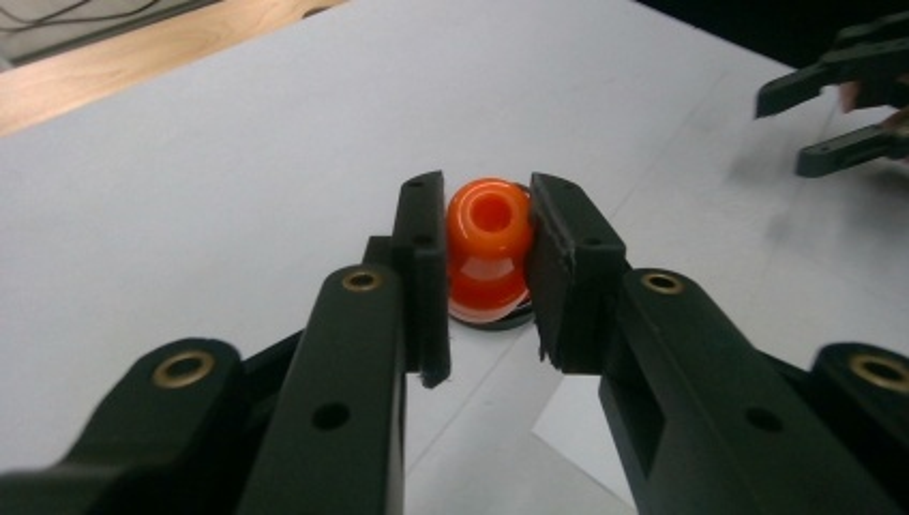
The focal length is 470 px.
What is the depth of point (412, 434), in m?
0.20
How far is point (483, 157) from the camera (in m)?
0.31
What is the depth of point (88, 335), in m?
0.20
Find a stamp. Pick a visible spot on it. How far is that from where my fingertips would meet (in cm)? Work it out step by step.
Where the fingertips would meet: at (475, 237), depth ~ 10.8 cm
Stamp: at (489, 249), depth ~ 10.1 cm
Ahead = object depth - fingertip depth = 10.1 - 10.8 = -0.7 cm
Right of the fingertips ~ 0.3 cm
Down from the fingertips ~ 0.3 cm
Distance = sqrt(ahead**2 + right**2 + down**2) = sqrt((-0.7)**2 + 0.3**2 + 0.3**2) = 0.8 cm
